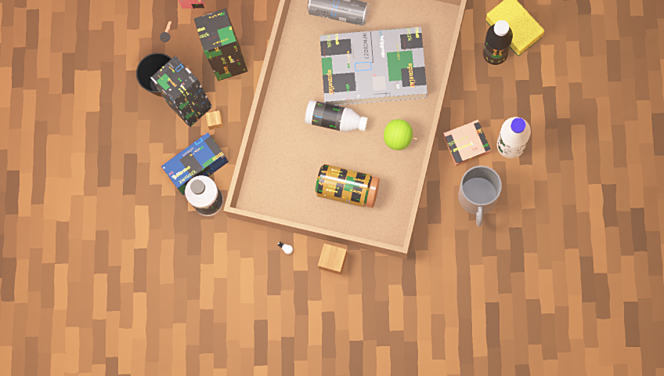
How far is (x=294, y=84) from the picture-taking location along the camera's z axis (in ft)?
8.775

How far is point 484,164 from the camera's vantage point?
102.95 inches

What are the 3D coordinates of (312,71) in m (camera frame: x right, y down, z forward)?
(-0.045, -0.260, 2.679)

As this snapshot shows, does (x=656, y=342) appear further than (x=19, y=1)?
No

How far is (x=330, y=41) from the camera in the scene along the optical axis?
265.5 centimetres

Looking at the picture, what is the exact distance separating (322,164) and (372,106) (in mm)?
173

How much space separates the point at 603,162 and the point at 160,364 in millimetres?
1051

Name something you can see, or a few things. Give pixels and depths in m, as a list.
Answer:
- mug (479,191): 2.598 m
- block (332,259): 2.537 m

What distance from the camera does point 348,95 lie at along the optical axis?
8.616 feet

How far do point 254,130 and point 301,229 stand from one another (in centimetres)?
26.2

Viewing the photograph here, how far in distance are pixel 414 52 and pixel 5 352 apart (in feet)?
3.619

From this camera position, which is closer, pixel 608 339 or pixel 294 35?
pixel 608 339

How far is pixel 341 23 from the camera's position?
2700 mm

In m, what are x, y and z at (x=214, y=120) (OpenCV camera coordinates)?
(-0.258, -0.149, 2.637)

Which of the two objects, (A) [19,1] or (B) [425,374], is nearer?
(B) [425,374]

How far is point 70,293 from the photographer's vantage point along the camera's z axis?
260.2 cm

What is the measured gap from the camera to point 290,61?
268.7cm

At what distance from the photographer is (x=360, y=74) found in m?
2.635
